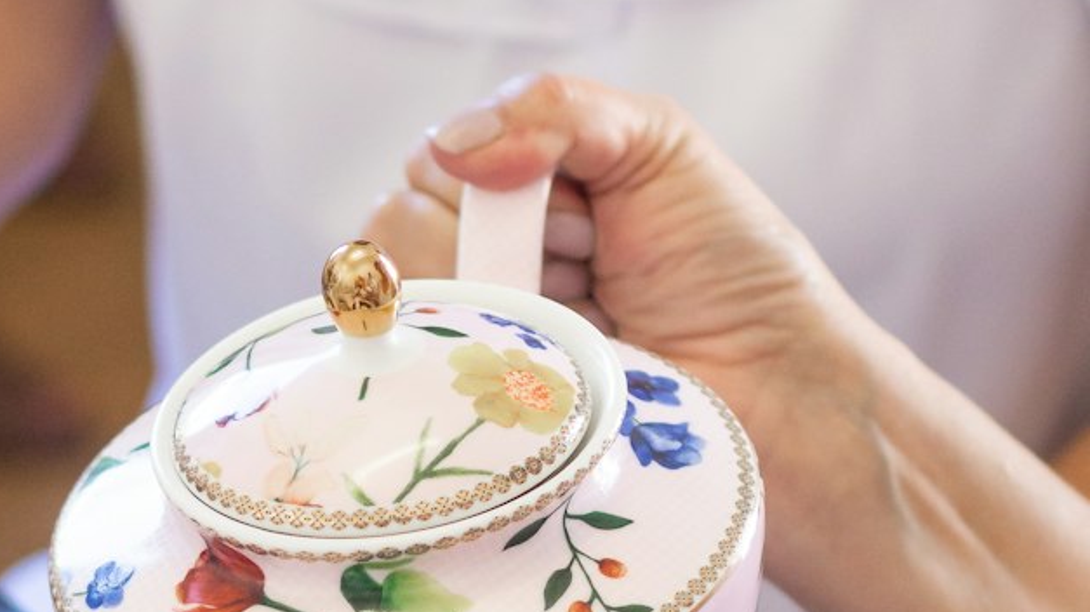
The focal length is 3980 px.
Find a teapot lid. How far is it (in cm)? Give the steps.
Position in the image: (386, 407)
Opposite edges: (164, 449), (616, 371)
Apparent size = √((616 − 164)² + (449 − 371)²) = 459 px
True size ≈ 8.7 cm
Distance from the camera = focal length × true size ÷ apparent size = 3980 × 8.7 ÷ 459 = 75.4 cm
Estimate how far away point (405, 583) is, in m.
0.737
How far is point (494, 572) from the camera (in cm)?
74.2
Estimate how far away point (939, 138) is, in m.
1.118
